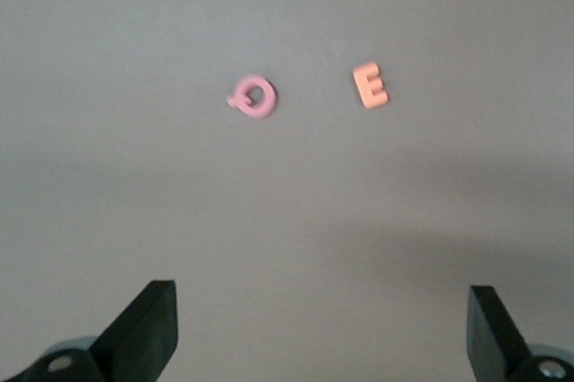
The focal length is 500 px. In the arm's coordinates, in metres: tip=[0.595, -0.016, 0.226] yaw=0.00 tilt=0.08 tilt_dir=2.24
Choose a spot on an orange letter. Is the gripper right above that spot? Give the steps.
Orange letter: at (366, 74)
Where the gripper would land: (357, 188)
Gap right in the picture ≈ 0.009 m
Gap up in the picture ≈ 0.094 m
Picture right, in the arm's axes = (cos(yaw), sin(yaw)) = (cos(0.00), sin(0.00)) = (1.000, 0.000)
Picture up, in the arm's axes = (-sin(yaw), cos(yaw)) = (0.000, 1.000)
Move = gap right · picture right + gap up · picture up = 0.009 · (1.000, 0.000) + 0.094 · (0.000, 1.000) = (0.009, 0.094) m
Target = tip + move = (0.595, -0.016) + (0.009, 0.094) = (0.604, 0.078) m
Distance to move = √(0.009² + 0.094²) = 0.094 m
Lined up (within 0.02 m)? 0.094 ≥ 0.02, so no
